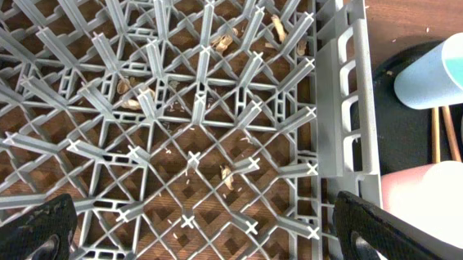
> Is the small light blue cup seen at 432,80 to your left, gripper-wise? Write 1 for yes and 0 for no.
0
> Approach-axis distance from fingertips to the small light blue cup seen at 432,80, please.
219 millimeters
